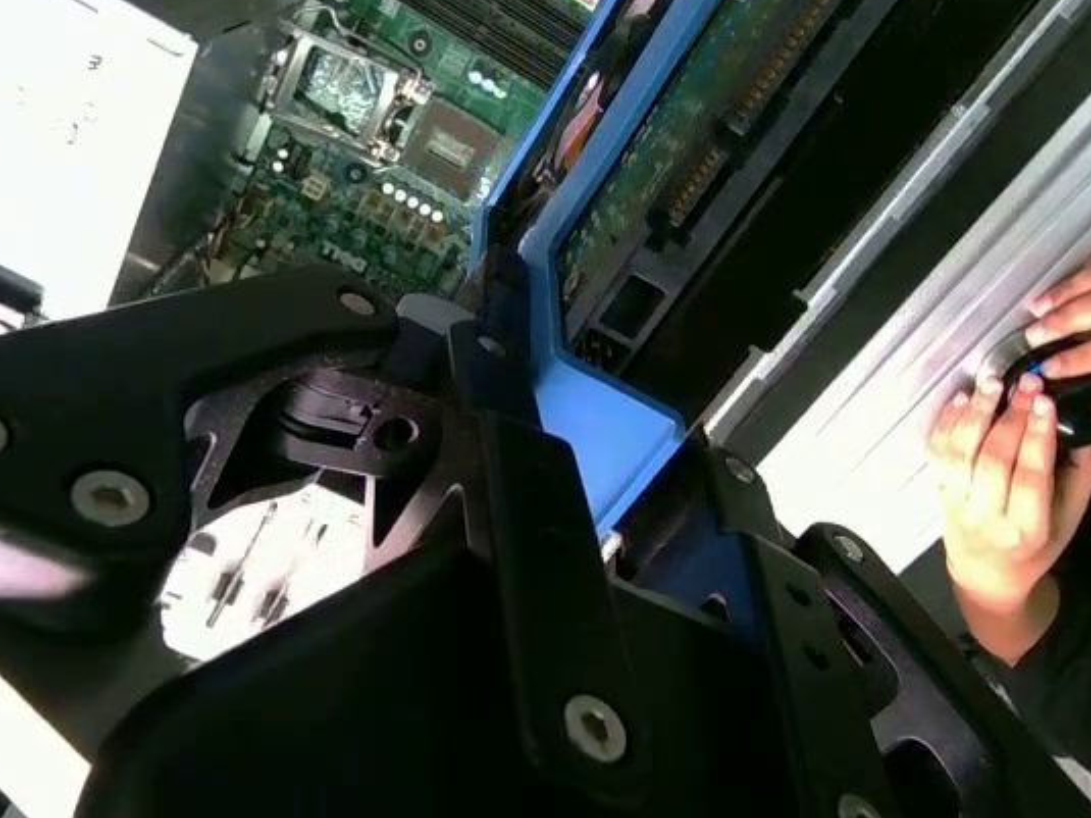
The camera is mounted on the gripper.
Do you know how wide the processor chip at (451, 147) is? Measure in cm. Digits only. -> 4.0
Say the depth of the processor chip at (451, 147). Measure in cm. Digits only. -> 41.9
